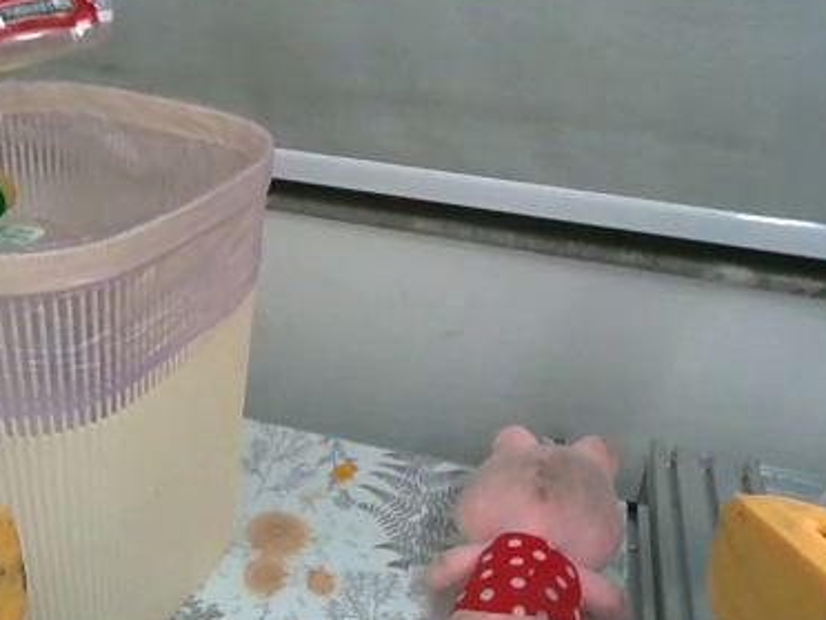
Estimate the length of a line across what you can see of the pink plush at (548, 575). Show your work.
True size ≈ 11.5 cm
Endpoints: (449, 550), (623, 594)
Apparent size = √((623 − 449)² + (594 − 550)²) = 179 px
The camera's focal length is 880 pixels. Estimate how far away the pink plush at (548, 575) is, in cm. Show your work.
Distance = focal length × true size ÷ apparent size = 880 × 11.5 ÷ 179 = 56.5 cm
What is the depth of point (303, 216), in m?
0.83
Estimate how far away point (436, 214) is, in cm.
79.1
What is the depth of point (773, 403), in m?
0.77
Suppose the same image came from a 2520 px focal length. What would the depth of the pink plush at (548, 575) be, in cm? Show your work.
Distance = focal length × true size ÷ apparent size = 2520 × 11.5 ÷ 179 = 161.9 cm
